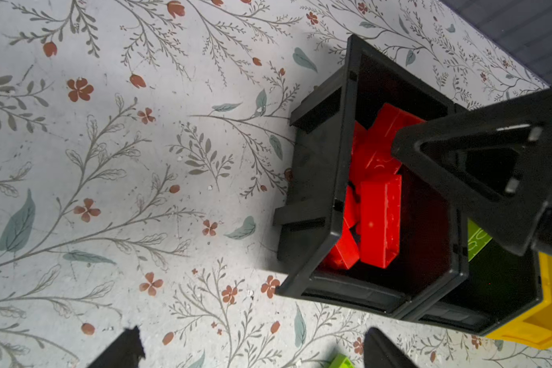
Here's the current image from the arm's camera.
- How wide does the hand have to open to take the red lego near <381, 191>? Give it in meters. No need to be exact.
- Somewhere near 0.03 m.
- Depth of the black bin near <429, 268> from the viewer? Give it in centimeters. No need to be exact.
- About 21 cm from the camera.
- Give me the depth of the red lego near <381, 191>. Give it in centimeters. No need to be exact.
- The camera is 21 cm from the red lego near <381, 191>.
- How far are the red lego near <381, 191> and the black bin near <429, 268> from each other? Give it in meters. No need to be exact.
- Roughly 0.07 m in a straight line.
